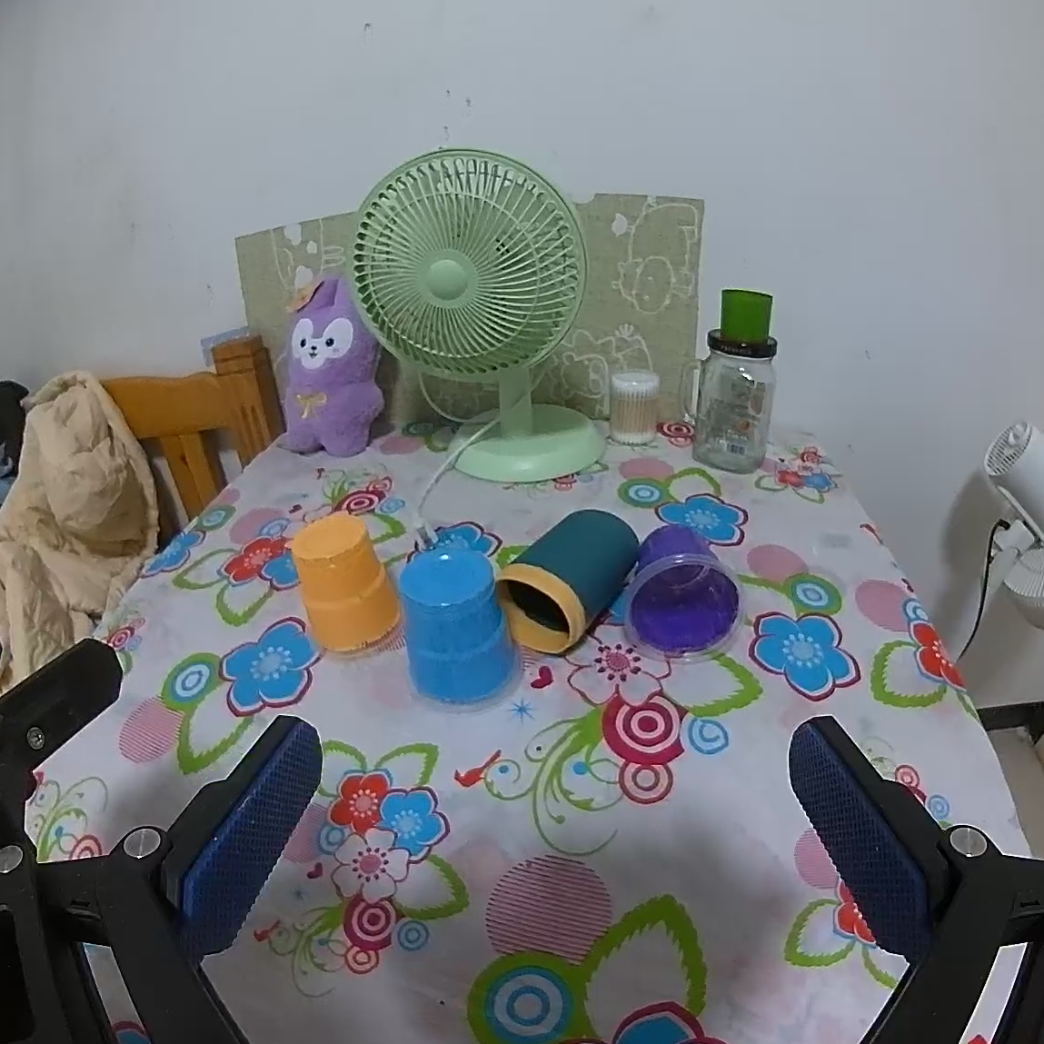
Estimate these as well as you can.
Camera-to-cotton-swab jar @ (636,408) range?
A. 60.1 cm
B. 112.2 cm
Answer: A
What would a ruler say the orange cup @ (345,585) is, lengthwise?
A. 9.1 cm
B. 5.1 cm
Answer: A
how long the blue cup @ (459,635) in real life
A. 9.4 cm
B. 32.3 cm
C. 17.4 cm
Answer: A
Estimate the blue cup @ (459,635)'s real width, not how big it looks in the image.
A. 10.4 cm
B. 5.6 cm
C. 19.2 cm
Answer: B
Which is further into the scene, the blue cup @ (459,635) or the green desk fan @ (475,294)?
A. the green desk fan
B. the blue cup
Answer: A
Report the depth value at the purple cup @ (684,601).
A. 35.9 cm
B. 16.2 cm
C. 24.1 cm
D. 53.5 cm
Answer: A
